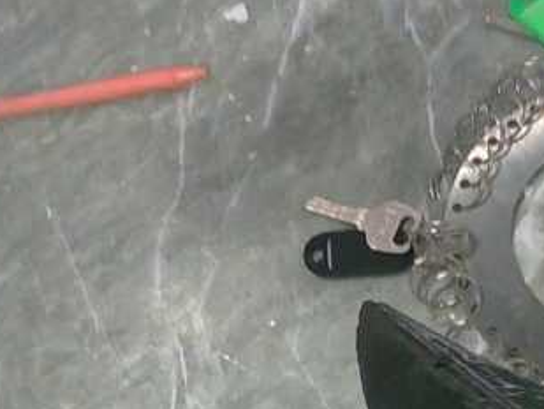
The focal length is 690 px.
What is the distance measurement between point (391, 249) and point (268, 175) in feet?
0.231

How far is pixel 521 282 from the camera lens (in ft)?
1.008

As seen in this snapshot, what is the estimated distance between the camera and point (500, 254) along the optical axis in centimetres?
31.2

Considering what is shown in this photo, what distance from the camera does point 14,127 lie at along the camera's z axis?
0.387m

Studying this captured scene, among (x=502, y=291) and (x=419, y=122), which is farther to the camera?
(x=419, y=122)

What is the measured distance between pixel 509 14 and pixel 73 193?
0.765ft

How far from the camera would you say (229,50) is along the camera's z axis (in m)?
0.370

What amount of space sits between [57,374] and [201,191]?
4.69 inches

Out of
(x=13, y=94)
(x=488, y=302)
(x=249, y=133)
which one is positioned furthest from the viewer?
(x=13, y=94)

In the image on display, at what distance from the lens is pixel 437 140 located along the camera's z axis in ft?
1.092

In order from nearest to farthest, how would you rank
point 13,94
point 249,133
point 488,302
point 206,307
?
point 488,302
point 206,307
point 249,133
point 13,94

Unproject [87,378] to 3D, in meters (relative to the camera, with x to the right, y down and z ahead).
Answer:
(-0.092, 0.087, 0.334)

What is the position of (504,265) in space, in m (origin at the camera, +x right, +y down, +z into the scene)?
(0.098, 0.026, 0.310)

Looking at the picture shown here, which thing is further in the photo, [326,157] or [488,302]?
[326,157]

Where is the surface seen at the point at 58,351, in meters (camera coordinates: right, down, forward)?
(-0.109, 0.076, 0.341)

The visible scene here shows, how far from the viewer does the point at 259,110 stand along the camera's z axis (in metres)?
0.356

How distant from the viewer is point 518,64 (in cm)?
33.4

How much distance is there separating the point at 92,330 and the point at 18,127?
0.427 ft

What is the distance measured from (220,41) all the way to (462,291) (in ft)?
0.581

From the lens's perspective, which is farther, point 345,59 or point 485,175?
point 345,59

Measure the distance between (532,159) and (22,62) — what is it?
11.06 inches

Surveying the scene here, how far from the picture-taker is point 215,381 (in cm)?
32.1

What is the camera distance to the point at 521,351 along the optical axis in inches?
11.76
